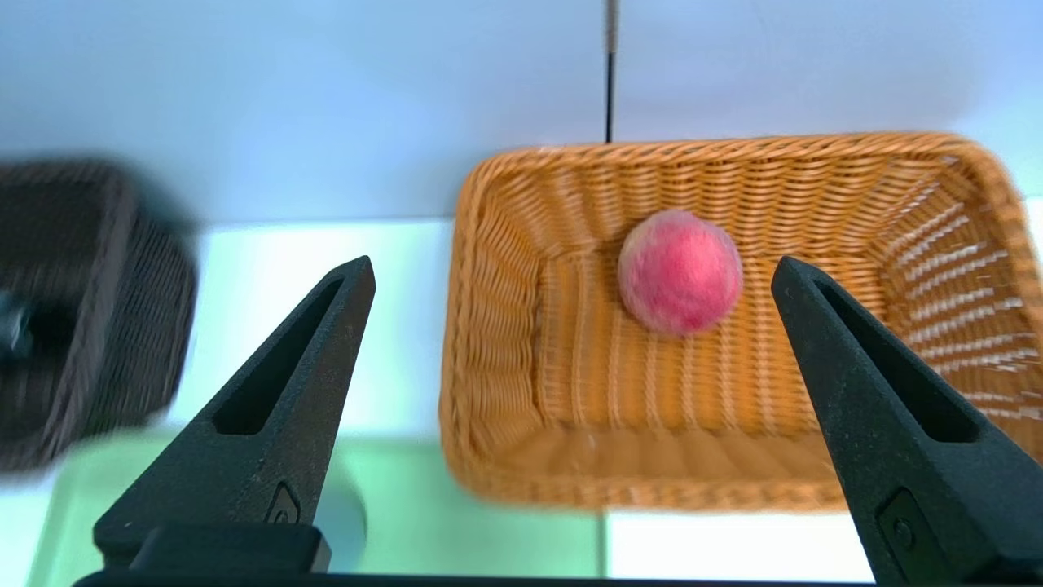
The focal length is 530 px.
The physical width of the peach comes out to 0.070 meters.
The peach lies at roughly 0.284 meters from the camera.
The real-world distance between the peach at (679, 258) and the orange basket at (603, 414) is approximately 0.113 meters.
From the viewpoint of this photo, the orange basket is 0.335 meters away.
